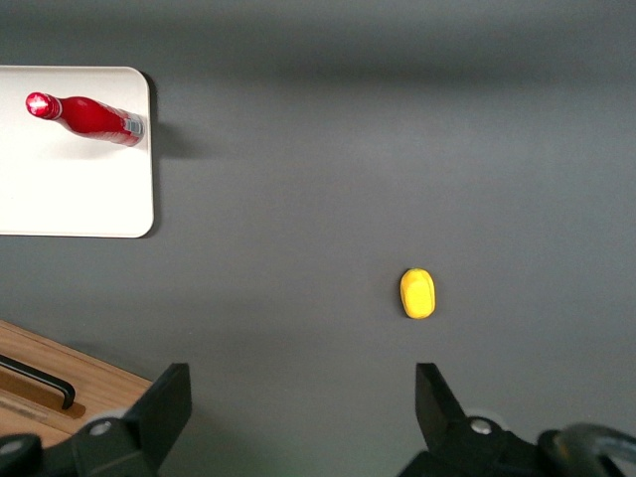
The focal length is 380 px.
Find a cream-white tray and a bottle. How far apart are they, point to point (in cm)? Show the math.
Cream-white tray: pixel (70, 184), depth ~ 61.7 cm
Bottle: pixel (84, 116), depth ~ 47.4 cm
Offset across the image ~ 13.0 cm
Depth offset = 61.7 - 47.4 = 14.3 cm
Straight-line distance = sqrt(offset across the image**2 + depth offset**2) = sqrt(13.0**2 + 14.3**2) = 19.3 cm
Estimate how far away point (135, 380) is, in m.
0.65
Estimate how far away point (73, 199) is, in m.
0.62
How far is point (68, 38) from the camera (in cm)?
58.7
